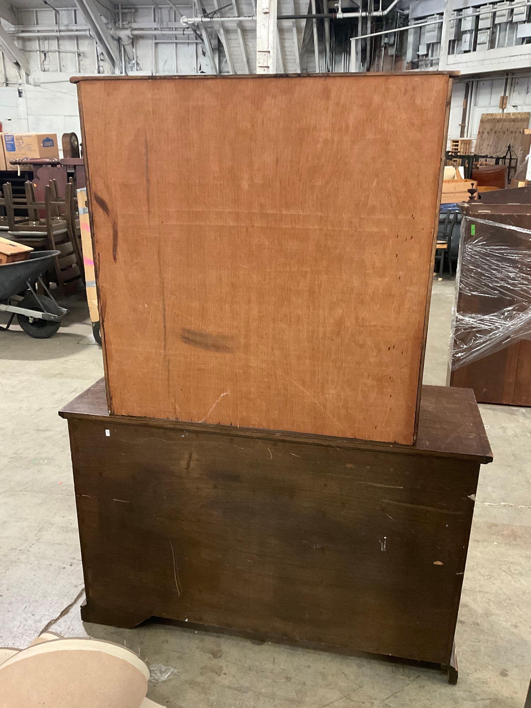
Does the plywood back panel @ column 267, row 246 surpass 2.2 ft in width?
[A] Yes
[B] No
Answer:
[A]
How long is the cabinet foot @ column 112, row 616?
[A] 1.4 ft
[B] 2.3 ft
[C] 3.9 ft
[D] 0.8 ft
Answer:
[D]
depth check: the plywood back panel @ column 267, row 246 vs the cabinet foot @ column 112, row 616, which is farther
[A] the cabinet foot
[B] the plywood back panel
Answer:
[A]
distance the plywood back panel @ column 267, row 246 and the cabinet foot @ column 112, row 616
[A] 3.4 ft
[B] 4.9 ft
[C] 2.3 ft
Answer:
[B]
